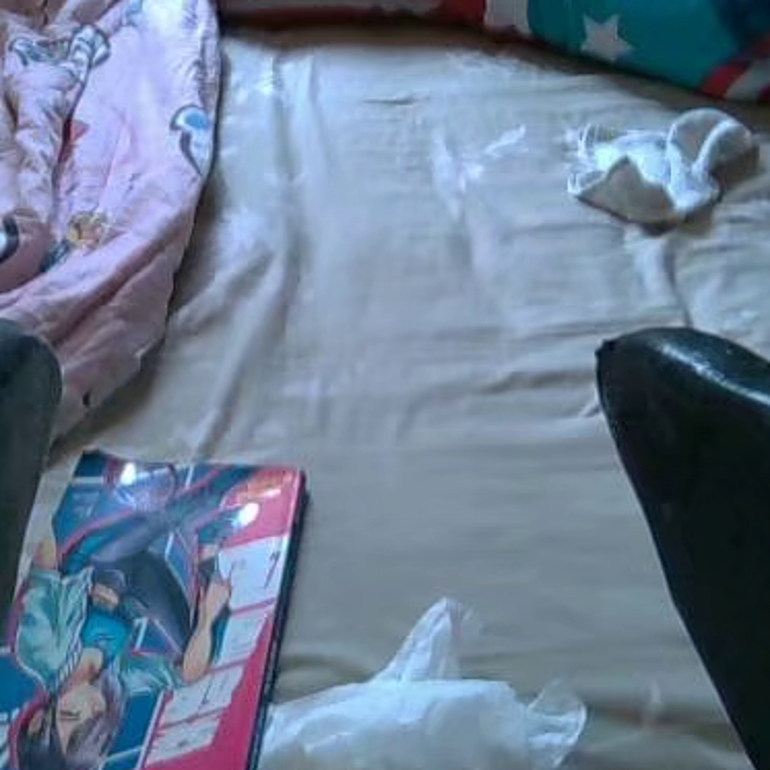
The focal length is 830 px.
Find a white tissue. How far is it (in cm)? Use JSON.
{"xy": [653, 178], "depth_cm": 77.6}
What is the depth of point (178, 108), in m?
0.87
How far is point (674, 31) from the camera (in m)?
0.90
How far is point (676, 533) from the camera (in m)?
0.09
